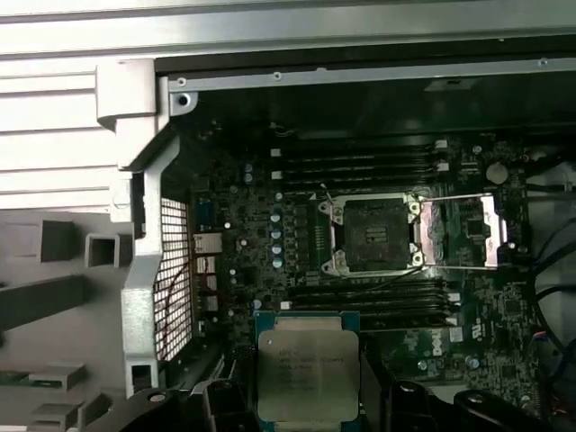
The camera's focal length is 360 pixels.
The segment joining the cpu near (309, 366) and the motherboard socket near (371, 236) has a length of 19.6 centimeters.
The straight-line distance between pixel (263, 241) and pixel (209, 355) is 10.7 centimeters.
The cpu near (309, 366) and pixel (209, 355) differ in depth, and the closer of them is the cpu near (309, 366).
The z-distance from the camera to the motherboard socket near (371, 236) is 32.7 centimeters.
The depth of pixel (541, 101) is 25.5 centimeters.
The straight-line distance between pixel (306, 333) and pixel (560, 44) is 19.3 centimeters.
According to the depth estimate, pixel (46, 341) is 34.5 centimeters from the camera.
